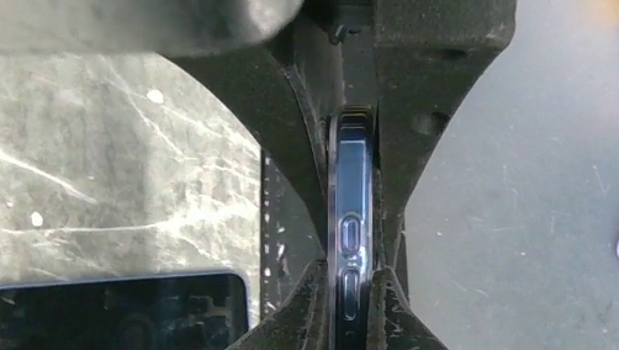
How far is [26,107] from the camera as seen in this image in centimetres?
34.2

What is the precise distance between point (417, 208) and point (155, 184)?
205mm

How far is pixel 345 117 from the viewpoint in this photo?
12.8 cm

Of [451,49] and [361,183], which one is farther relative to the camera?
[361,183]

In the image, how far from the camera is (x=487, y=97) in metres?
0.507

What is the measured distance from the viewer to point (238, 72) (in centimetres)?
10.4

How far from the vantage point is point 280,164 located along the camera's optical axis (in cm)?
13.6

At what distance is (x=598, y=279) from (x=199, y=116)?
42.2cm

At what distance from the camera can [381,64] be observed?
0.312ft

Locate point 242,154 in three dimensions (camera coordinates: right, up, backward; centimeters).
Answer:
(-4.6, 1.4, -38.9)

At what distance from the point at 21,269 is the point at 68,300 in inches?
1.21

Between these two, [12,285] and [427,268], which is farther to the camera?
[427,268]

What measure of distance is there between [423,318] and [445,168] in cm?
13.4

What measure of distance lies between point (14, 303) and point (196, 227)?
109 millimetres

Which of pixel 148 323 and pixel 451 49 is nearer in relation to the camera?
pixel 451 49

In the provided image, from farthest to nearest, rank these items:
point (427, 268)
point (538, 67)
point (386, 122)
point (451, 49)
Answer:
point (538, 67) > point (427, 268) > point (386, 122) > point (451, 49)

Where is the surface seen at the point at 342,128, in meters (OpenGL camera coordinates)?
(0.008, 0.011, -0.127)

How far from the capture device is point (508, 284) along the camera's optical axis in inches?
18.08

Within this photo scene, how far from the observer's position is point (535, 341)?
45.4 cm

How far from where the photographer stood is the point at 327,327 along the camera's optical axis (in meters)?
0.096

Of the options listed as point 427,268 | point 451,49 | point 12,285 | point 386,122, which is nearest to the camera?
point 451,49

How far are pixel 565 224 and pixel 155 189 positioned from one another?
39.1 cm

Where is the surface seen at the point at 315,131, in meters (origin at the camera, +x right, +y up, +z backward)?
(0.002, 0.010, -0.123)
